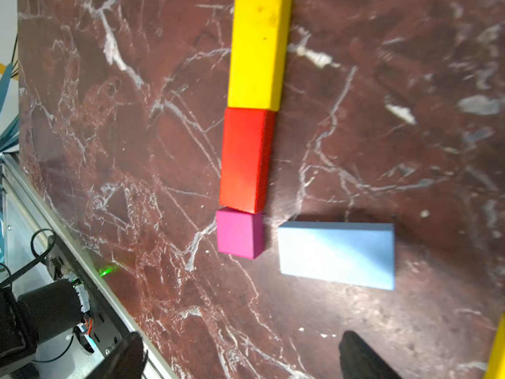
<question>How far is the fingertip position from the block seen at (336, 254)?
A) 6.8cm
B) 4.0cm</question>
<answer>A</answer>
